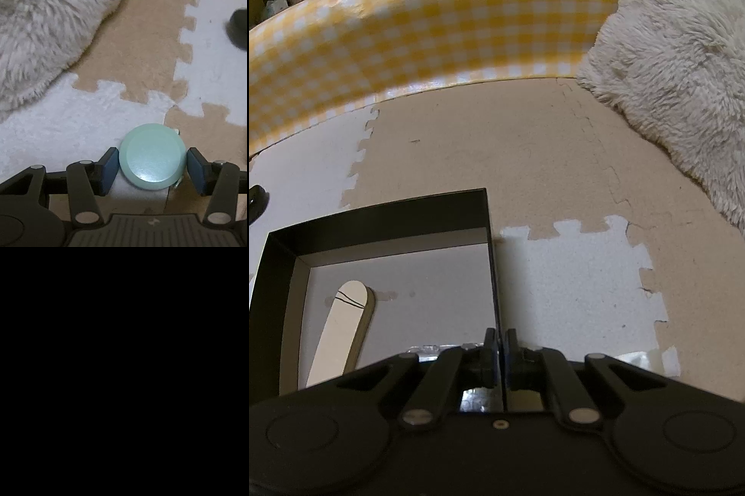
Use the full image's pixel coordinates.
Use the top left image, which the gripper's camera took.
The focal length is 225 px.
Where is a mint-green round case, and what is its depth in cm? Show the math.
Position in the image: (152, 156)
Edge pixels: (152, 123), (152, 190)
Span in pixels = 190 - 123 = 67 px
Actual span ≈ 5.0 cm
Distance from the camera = focal length · actual span / span in pixels = 225 · 5.0 / 67 = 16.8 cm
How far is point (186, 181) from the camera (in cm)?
16.9
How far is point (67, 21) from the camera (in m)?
0.16
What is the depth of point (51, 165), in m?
0.16
